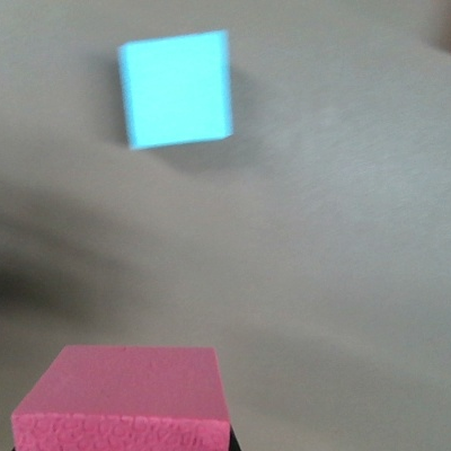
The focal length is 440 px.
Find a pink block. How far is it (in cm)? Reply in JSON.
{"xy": [121, 431], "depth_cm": 11.4}
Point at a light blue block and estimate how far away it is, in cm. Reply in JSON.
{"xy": [176, 78], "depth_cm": 25.6}
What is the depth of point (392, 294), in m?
0.349
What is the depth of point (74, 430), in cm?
11.5
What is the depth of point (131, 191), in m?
0.332
